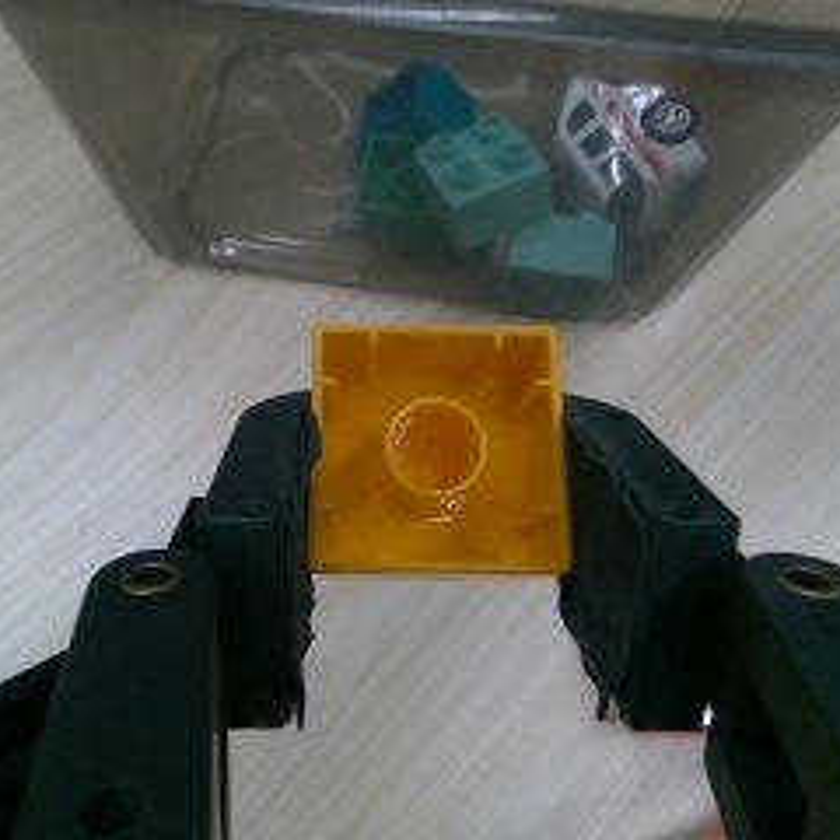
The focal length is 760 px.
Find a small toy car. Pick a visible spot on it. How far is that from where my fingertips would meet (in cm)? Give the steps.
Where the fingertips would meet: pixel (431, 470), depth ~ 11.4 cm
Small toy car: pixel (628, 152), depth ~ 18.0 cm
Forward = object depth - fingertip depth = 18.0 - 11.4 = 6.6 cm
Right of the fingertips ~ 5.2 cm
Down from the fingertips ~ -7.1 cm
Total distance = sqrt(forward**2 + right**2 + down**2) = sqrt(6.6**2 + 5.2**2 + (-7.1)**2) = 11.0 cm
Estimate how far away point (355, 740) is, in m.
0.213
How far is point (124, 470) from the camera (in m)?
0.245
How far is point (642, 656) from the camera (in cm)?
7.8
